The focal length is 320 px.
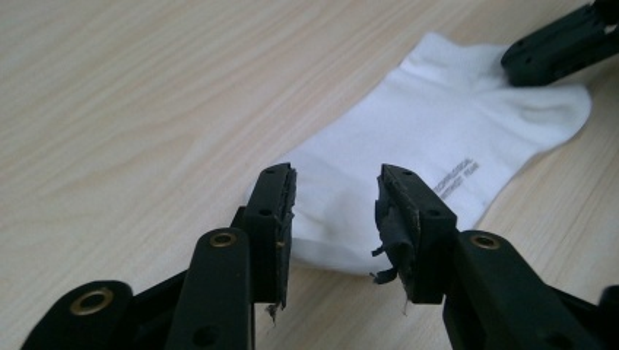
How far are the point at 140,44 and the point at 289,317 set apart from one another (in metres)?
0.182

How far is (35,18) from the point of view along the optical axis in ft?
0.671

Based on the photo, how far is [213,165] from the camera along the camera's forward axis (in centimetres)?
15.7

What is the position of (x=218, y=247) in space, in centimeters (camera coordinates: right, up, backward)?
(-2.0, -1.6, -6.9)

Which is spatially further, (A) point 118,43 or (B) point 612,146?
(A) point 118,43

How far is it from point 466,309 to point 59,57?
0.795 feet

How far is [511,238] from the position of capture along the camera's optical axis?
0.142 meters

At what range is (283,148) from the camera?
0.532ft

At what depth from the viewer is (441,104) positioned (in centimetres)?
17.4

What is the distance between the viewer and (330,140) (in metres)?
0.164

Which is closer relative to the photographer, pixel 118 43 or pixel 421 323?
pixel 421 323

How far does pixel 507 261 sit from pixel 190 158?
0.459 ft

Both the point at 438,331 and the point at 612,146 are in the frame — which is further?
the point at 612,146

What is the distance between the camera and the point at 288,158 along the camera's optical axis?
6.27 inches

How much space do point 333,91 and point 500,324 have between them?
0.149m

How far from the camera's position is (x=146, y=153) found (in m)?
0.159

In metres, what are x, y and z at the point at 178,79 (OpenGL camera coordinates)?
(-0.076, 0.055, -0.182)

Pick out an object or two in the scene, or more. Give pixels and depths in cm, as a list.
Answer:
- sock [438,137]: 16.2 cm
